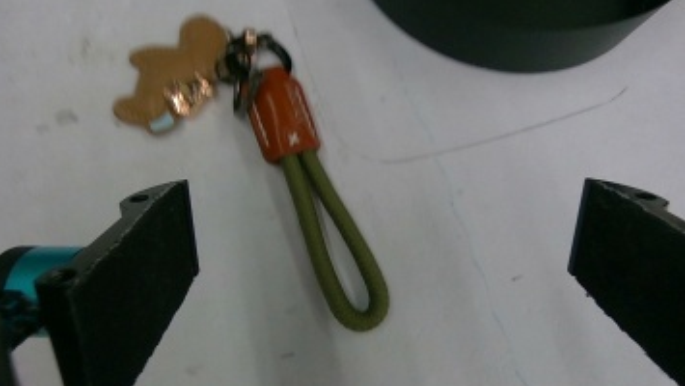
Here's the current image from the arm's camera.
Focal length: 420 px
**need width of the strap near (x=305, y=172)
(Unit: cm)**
1.9 cm

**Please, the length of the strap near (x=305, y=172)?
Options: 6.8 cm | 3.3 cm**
6.8 cm

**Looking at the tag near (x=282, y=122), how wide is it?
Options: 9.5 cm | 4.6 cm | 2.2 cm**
2.2 cm

